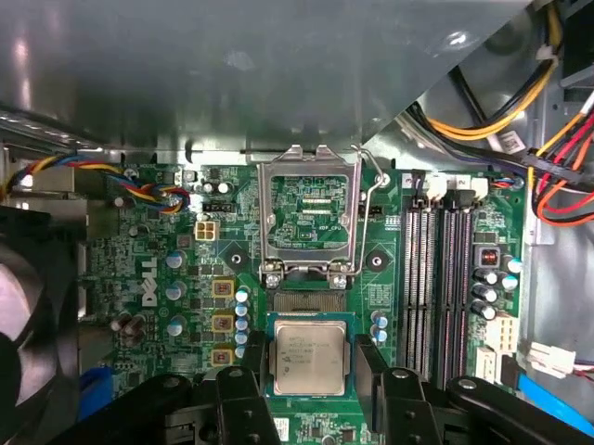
> Distance of the black fan at (28, 307) from the lens?
132 millimetres
> camera to the socket at (306, 300) distance pls
196 millimetres
> camera to the cpu at (310, 358) distance pls
154 millimetres
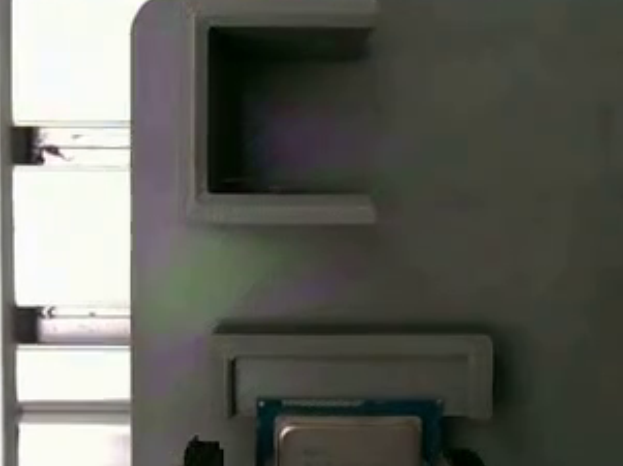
> Distance of point (520, 32) from the lens?
176 millimetres
> camera to the grey holder block at (572, 119) distance pls
177 millimetres
> camera to point (497, 152) distance pls
177 millimetres
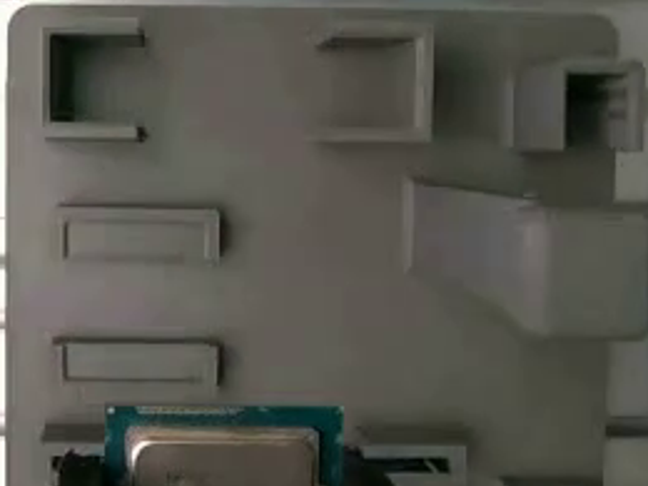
> Distance of the grey fixture tray at (310, 218) from the lens?
356 millimetres
> camera to point (205, 382) distance pls
345 millimetres
> camera to point (609, 66) distance pls
329 millimetres
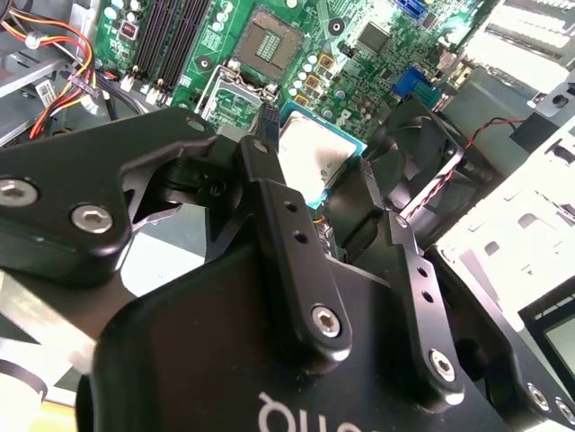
> Distance of point (427, 39) from the lens?
270 millimetres
> camera to the cpu at (314, 157) distance pls
152 millimetres
> camera to point (420, 359) distance pls
72 millimetres
